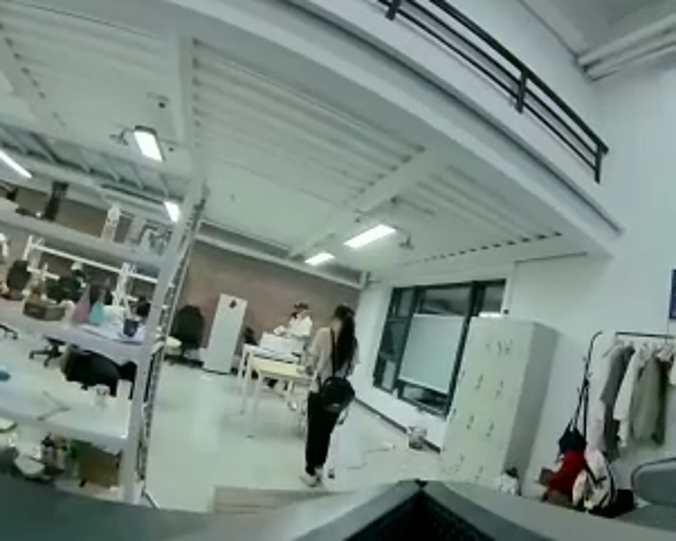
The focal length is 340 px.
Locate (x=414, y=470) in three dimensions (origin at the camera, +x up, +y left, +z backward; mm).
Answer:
(-2207, -767, -3277)

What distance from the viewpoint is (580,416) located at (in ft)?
7.489

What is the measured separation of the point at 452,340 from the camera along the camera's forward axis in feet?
16.562

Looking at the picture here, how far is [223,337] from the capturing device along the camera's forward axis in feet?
21.419

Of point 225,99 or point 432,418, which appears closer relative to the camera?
point 225,99

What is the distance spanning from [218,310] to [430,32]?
571.6cm

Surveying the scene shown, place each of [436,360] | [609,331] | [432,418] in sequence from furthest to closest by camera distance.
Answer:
[436,360]
[432,418]
[609,331]

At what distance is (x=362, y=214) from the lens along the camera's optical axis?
14.591 feet

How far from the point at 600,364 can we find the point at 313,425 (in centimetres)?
253.2

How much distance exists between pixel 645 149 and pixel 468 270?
2.854 meters

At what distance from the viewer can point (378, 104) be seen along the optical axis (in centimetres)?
199.7

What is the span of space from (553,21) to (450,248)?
3284 mm

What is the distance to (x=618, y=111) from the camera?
3020 millimetres

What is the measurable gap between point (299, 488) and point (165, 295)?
195.5 centimetres

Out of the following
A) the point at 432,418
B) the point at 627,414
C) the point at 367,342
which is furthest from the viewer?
the point at 367,342

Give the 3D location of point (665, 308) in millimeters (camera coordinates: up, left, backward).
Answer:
(-239, -2736, -2021)

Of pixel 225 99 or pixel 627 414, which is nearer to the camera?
pixel 627 414

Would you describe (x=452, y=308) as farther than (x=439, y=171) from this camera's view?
Yes

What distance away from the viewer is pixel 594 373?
2.315m

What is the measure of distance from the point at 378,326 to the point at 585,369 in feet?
13.866

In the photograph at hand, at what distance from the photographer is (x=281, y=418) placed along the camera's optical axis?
444.3 centimetres

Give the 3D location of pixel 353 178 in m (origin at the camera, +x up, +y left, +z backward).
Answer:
(0.977, -0.147, -3.618)

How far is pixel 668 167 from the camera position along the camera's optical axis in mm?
2321
